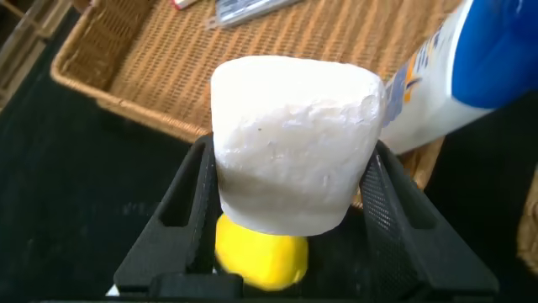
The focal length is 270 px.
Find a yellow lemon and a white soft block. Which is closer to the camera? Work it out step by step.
Yellow lemon: pixel (261, 257), depth ≈ 20.0 cm
White soft block: pixel (293, 134), depth ≈ 9.9 cm
Depths: 9.9 < 20.0
Closer: white soft block
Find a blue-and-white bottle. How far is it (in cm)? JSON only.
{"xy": [471, 68], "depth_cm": 10.5}
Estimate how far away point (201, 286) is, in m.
0.065
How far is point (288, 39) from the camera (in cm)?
30.5
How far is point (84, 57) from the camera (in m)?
0.333
